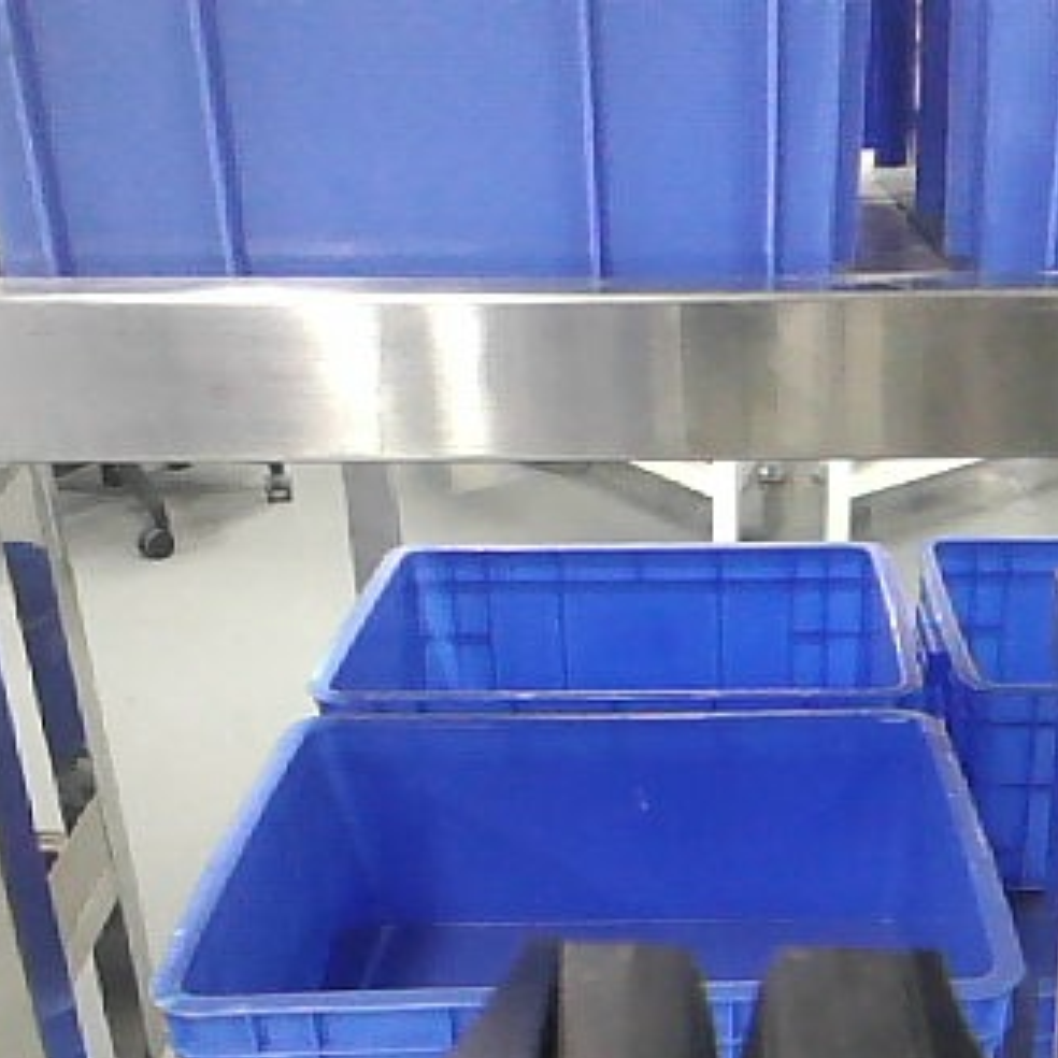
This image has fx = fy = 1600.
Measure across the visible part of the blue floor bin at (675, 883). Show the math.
Actual size ≈ 43.3 cm
Endpoints: (165, 1014), (968, 809)
Apparent size = √((968 − 165)² + (1014 − 809)²) = 829 px
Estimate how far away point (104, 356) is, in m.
0.545
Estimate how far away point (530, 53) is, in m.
0.557
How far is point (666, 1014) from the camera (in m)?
0.107
